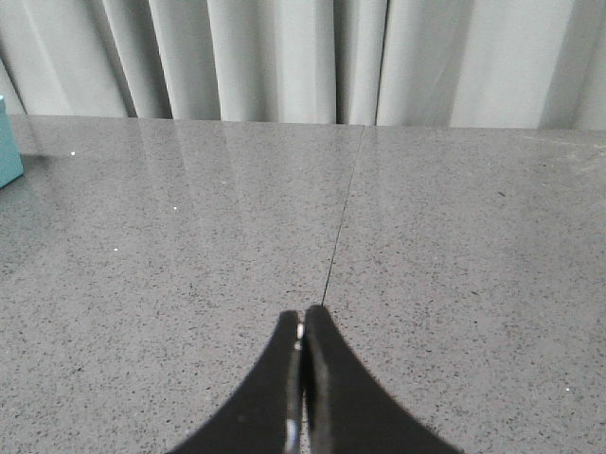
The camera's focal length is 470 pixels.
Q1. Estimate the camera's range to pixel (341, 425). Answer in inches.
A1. 2.6 in

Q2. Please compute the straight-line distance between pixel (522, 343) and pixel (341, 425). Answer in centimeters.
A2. 32.5 cm

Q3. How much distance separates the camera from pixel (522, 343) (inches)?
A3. 13.5 in

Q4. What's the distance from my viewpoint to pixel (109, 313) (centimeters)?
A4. 39.3 cm

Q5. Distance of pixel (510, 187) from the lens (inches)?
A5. 20.9 in

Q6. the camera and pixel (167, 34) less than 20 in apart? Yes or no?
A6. no

